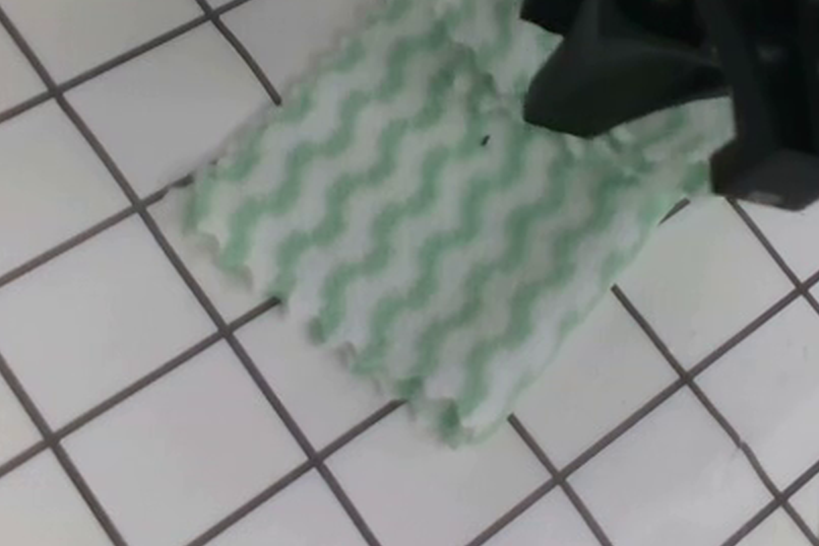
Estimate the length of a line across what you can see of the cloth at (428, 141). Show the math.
Physical size ≈ 10.1 cm
Opposite edges: (335, 53), (596, 299)
Size in the image = √((596 − 335)² + (299 − 53)²) = 359 px
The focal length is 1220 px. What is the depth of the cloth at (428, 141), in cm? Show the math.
Distance from the camera = focal length × physical size ÷ size in the image = 1220 × 10.1 ÷ 359 = 34.3 cm
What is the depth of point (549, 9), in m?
0.269
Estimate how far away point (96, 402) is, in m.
0.296
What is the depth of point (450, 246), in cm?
32.9
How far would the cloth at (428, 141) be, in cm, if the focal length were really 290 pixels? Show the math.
Distance from the camera = focal length × physical size ÷ size in the image = 290 × 10.1 ÷ 359 = 8.2 cm
